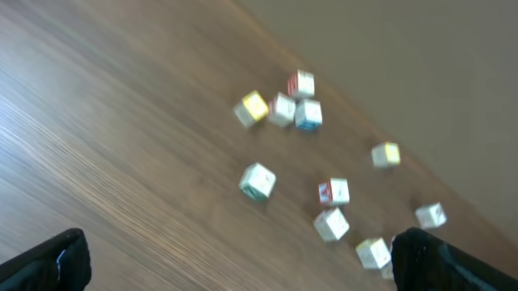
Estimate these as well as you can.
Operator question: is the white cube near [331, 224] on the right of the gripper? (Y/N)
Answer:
Y.
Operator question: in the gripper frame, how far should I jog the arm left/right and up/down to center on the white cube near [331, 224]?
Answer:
Right by 11.2 cm and down by 22.4 cm.
